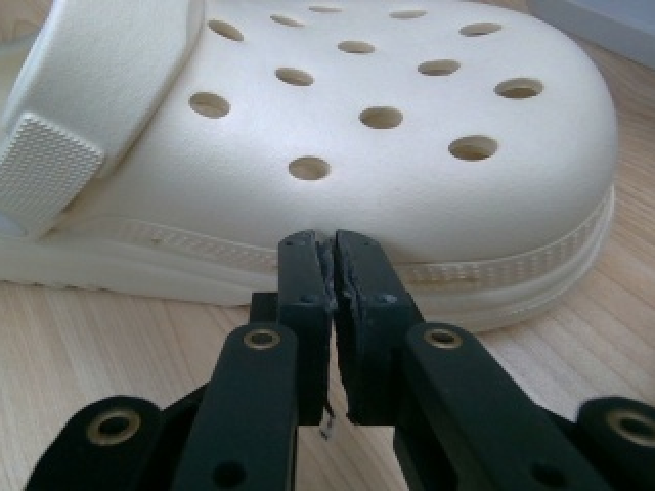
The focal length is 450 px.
closer to camera: the spot at pixel (633,129) or the spot at pixel (125,148)?
The spot at pixel (125,148)

What is the depth value of the spot at pixel (381,365)? Give it in cm.
7.8 cm

distance from camera to the spot at pixel (353,438)? Give it in cm.
13.5 cm

Estimate how far the spot at pixel (381,365) lies from the spot at pixel (46,224) in the physical scene. Give it in cm.
10.9 cm

Which is farther away in this picture, the spot at pixel (514,250) or the spot at pixel (70,395)?
The spot at pixel (70,395)

Camera distance of the spot at pixel (46,224)? Give it in cm.
12.6 cm

